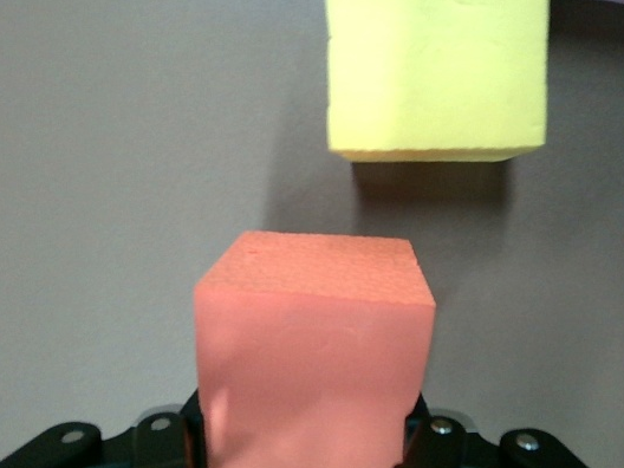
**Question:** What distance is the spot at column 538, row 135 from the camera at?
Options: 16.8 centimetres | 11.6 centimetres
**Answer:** 11.6 centimetres

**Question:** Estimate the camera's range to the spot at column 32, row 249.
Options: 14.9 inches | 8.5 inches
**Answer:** 8.5 inches

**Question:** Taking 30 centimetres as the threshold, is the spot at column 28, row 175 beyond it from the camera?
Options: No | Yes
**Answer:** No

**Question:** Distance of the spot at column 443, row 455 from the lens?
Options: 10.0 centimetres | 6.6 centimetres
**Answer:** 10.0 centimetres

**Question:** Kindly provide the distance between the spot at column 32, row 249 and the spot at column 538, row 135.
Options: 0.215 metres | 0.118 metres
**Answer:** 0.215 metres

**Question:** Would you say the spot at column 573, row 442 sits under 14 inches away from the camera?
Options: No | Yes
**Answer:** Yes

